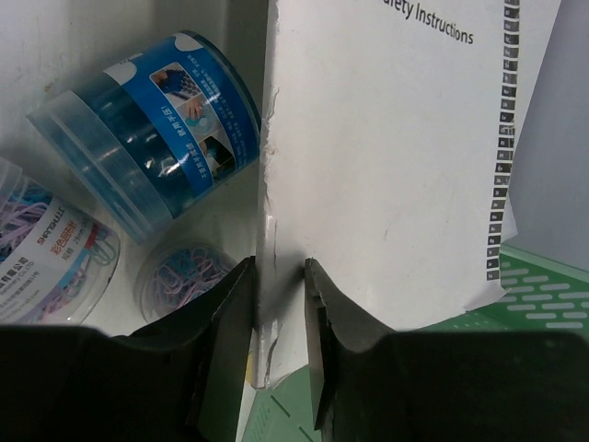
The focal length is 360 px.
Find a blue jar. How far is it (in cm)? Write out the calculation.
Location: (156, 131)
Edge pixels: (84, 181), (233, 68)
Size in the image = √((233 - 84)² + (181 - 68)²) = 187 px
Real size ≈ 6.9 cm
Distance = focal length · real size / size in the image = 360 · 6.9 / 187 = 13.3 cm
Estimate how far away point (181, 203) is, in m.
0.145
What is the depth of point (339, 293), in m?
0.105
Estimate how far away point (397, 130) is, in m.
0.166
